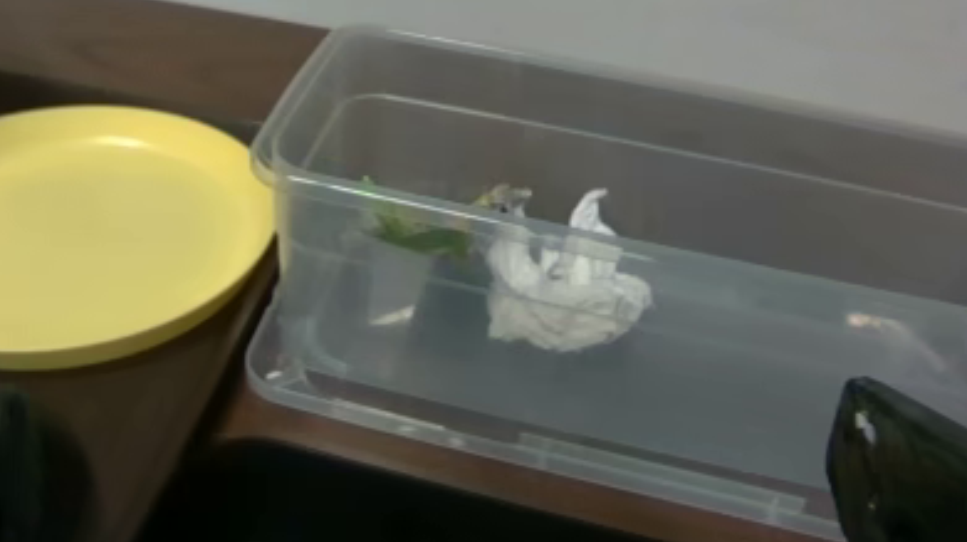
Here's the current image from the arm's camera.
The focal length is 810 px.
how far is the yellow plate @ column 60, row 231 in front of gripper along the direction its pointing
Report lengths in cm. 25.3
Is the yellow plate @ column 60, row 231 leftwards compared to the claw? Yep.
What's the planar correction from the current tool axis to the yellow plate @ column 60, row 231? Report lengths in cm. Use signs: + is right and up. (-16.8, -11.3)
